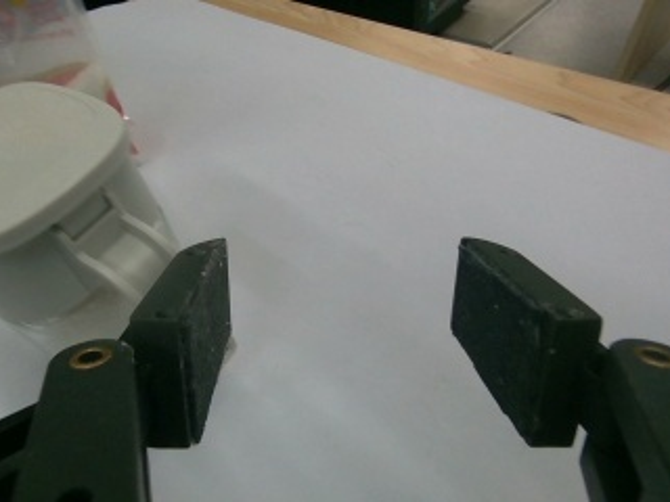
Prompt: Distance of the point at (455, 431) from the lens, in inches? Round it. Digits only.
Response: 7

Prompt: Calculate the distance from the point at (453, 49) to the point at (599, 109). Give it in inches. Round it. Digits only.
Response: 5

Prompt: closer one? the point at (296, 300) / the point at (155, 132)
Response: point at (296, 300)

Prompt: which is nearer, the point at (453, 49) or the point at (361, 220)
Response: point at (361, 220)

